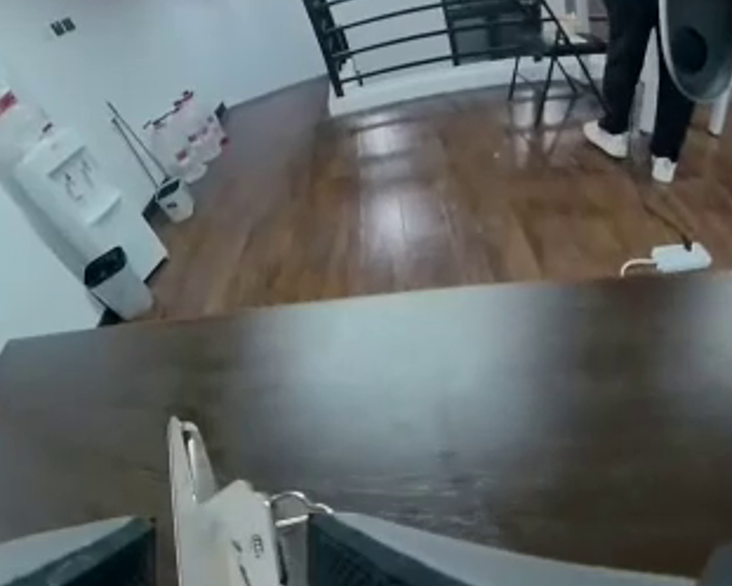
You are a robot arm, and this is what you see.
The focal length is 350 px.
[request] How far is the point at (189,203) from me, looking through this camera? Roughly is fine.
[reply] Approx. 2.0 m.
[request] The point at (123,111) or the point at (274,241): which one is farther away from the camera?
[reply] The point at (123,111).
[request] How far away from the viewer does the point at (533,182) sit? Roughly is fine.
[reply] Approx. 1.6 m.
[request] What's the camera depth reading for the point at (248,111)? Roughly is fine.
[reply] Approx. 3.3 m.
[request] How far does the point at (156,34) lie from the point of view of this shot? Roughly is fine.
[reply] Approx. 2.4 m.
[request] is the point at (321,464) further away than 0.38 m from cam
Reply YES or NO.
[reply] NO.
